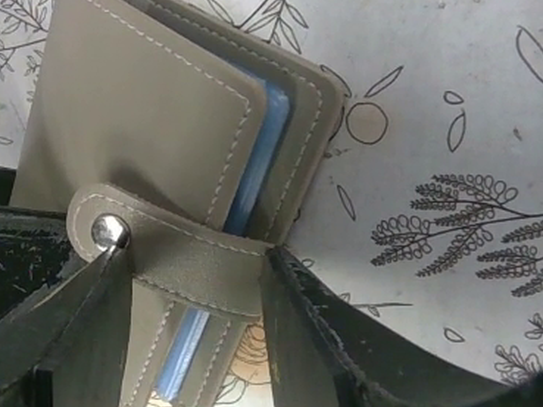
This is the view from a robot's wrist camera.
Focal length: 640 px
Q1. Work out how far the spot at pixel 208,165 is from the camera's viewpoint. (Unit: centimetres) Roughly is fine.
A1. approximately 14 cm

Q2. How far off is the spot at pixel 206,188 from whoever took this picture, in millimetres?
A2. approximately 140 mm

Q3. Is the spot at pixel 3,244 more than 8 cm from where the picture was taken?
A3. yes

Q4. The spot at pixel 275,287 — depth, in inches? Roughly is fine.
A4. approximately 5 in

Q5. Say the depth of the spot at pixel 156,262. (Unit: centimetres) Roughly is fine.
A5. approximately 15 cm

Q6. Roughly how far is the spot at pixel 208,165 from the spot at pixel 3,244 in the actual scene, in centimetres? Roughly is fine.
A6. approximately 6 cm

